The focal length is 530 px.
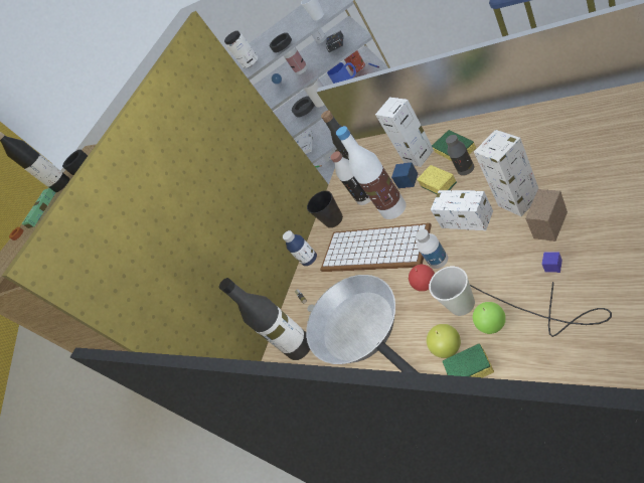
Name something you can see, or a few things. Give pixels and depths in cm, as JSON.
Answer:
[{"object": "pan", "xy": [354, 322], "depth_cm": 129.0}, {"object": "cube", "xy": [405, 175], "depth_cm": 144.6}, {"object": "keyboard", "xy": [374, 249], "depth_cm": 138.9}, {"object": "cup", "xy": [329, 213], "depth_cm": 150.1}]

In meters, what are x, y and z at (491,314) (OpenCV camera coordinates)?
(0.340, 0.146, 1.046)

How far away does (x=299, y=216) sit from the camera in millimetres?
1868

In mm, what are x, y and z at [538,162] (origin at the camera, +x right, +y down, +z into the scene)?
(539, -196, 1292)

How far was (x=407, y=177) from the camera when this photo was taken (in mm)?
1449

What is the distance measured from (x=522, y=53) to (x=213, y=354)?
116.5cm

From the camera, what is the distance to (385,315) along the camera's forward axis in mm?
1253

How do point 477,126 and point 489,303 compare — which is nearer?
point 489,303

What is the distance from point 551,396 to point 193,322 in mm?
1113

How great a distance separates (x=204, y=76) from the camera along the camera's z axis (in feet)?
5.087

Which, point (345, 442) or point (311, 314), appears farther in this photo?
point (311, 314)

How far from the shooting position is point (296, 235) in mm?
1462

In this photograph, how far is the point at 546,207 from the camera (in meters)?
1.107

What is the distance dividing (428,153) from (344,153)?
9.62 inches

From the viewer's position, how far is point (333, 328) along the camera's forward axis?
1.314 metres

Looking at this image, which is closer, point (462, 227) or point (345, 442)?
point (345, 442)

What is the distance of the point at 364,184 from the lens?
135.5 cm

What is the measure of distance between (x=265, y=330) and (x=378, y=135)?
2.617 feet
